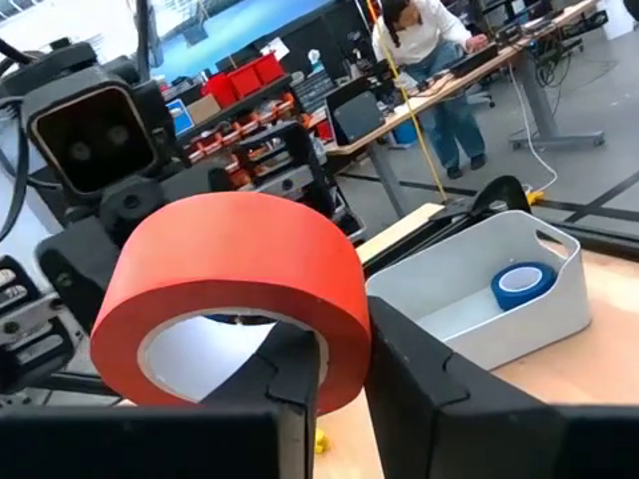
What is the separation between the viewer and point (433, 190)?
3.265 meters

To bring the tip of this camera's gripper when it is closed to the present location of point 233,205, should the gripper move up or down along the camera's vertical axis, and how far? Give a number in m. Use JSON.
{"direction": "up", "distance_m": 0.027}

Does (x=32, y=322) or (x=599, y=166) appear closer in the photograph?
(x=32, y=322)

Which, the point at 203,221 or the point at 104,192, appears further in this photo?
the point at 104,192

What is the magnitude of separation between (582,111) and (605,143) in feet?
2.366

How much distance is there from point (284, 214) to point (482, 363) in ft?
1.239

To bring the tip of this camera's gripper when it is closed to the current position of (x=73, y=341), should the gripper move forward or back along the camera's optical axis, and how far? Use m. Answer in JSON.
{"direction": "forward", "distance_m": 0.089}

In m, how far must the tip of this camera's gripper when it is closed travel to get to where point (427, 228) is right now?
0.621

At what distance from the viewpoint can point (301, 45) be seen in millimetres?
4591

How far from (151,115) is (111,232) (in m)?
0.062

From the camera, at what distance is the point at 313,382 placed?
0.069 meters

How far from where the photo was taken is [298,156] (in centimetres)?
22.8

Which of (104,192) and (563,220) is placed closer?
(104,192)

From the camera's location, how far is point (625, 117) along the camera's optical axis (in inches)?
109.42

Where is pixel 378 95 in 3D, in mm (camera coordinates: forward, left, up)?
(2401, -321, 794)

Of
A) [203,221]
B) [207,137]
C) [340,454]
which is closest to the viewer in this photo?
[203,221]

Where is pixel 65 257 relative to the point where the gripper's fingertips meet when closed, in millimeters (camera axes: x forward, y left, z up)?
(56, 105, 12)

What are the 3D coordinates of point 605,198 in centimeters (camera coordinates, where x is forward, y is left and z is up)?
(212.6, -135.6, 19.3)

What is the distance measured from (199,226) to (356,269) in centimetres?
3.5

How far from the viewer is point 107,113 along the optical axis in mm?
191

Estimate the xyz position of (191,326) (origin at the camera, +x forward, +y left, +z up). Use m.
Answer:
(0.113, 0.034, -0.023)

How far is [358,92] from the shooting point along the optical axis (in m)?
2.210

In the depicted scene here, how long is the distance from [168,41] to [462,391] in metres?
5.109

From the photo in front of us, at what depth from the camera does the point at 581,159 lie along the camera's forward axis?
2.592m

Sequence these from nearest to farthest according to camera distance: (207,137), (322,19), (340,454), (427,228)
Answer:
(340,454)
(427,228)
(207,137)
(322,19)

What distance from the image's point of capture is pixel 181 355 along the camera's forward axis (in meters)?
0.107

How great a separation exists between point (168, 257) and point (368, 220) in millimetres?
3170
